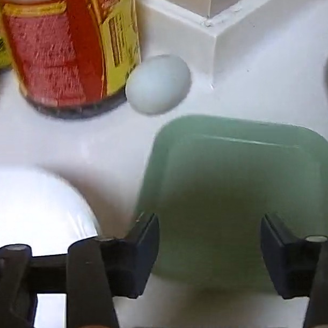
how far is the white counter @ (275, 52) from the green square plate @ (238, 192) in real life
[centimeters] approx 17.3 centimeters
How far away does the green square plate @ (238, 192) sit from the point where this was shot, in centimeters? 28.2 centimeters from the camera.
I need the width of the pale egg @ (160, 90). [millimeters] roughly 58 millimeters
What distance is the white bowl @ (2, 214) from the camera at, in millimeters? That's 205 millimeters.
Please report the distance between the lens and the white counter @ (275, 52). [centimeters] It's roughly 39.8 centimeters from the lens.
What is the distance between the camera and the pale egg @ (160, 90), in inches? Approximately 12.3 inches.
